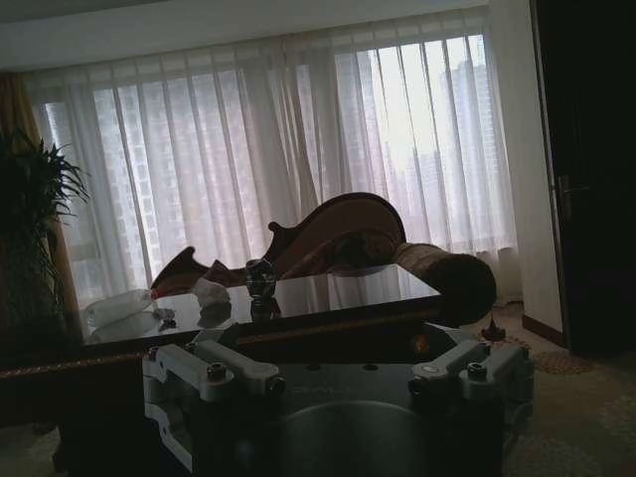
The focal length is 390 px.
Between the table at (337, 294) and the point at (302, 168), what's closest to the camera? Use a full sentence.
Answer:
Between the table at (337, 294) and the point at (302, 168), the lens is nearest to the table at (337, 294).
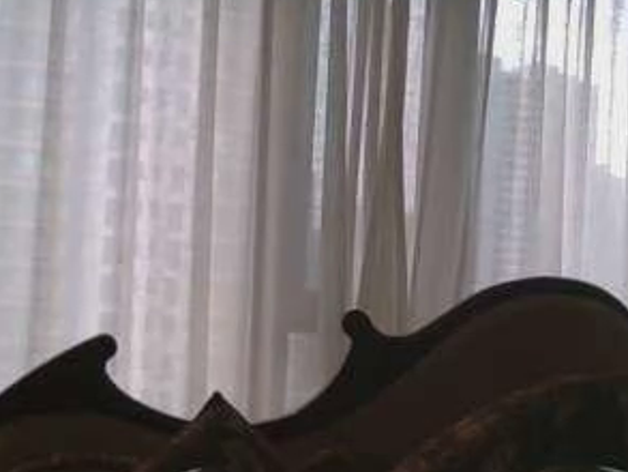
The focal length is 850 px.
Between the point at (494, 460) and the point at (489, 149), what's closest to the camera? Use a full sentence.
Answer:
Between the point at (494, 460) and the point at (489, 149), the lens is nearest to the point at (494, 460).
